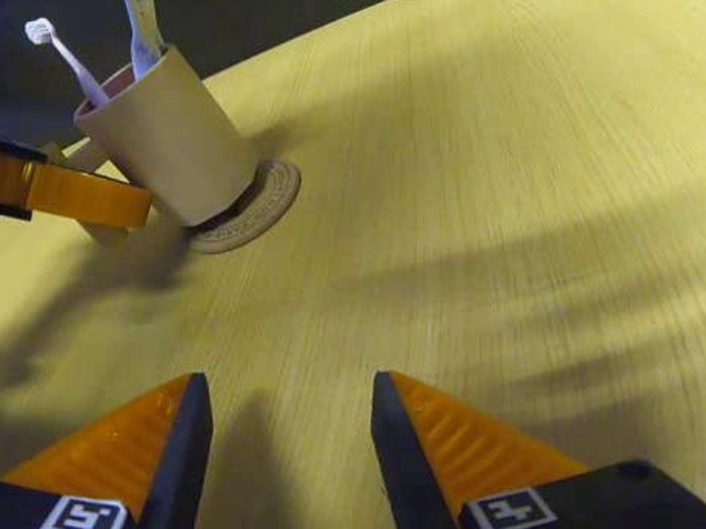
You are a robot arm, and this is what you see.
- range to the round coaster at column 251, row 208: 0.317 meters.
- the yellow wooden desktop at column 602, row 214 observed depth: 0.188 meters.
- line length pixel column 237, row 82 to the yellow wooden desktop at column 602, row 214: 0.449 meters.
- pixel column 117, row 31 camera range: 0.487 meters.
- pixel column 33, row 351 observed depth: 0.320 meters.
